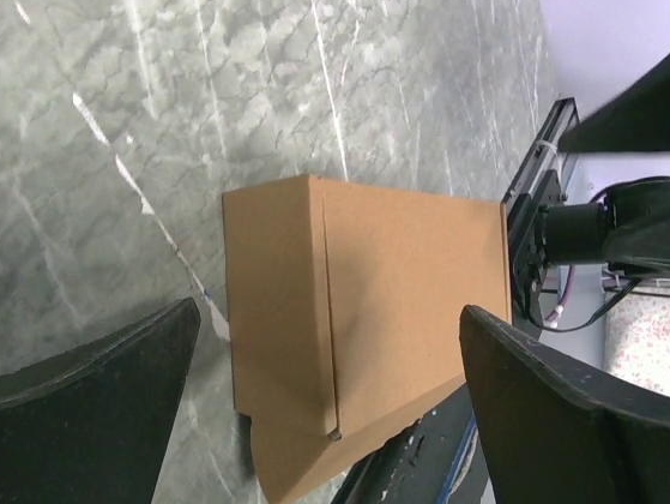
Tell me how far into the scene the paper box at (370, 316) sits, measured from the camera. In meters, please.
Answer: 0.181 m
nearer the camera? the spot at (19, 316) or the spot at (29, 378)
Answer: the spot at (29, 378)
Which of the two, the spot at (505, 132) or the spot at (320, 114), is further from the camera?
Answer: the spot at (505, 132)
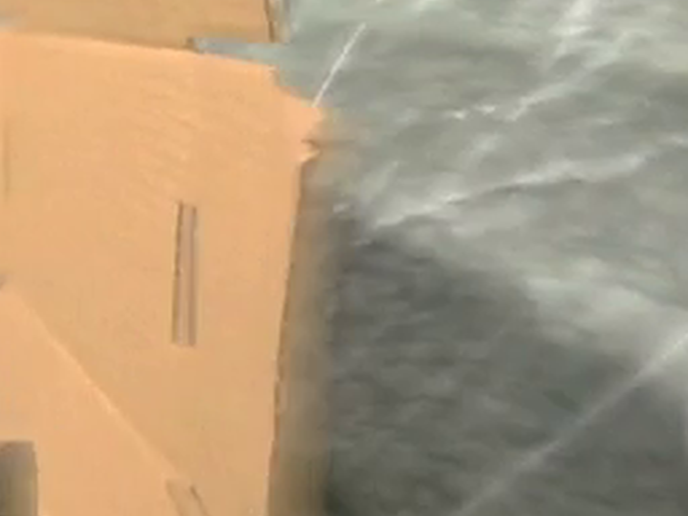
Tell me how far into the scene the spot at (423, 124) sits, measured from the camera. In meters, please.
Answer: 0.409 m
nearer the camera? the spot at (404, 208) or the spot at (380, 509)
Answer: the spot at (380, 509)
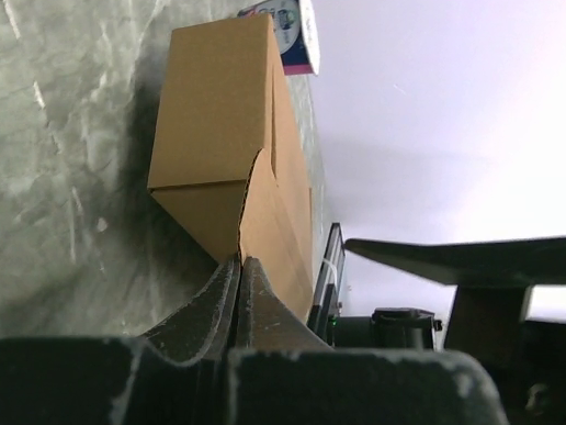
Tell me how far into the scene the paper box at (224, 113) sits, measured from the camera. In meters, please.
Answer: 0.184 m
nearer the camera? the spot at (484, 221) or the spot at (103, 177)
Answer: the spot at (103, 177)
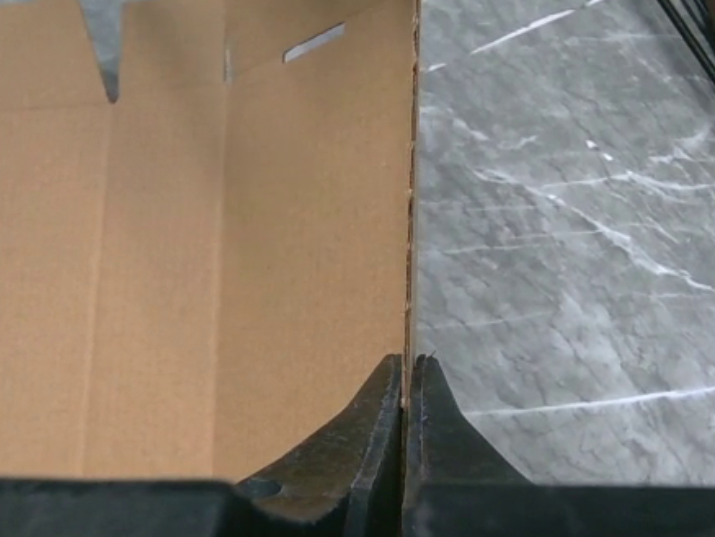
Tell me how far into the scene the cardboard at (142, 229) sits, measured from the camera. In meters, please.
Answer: 0.243 m
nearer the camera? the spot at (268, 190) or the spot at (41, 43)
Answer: the spot at (268, 190)
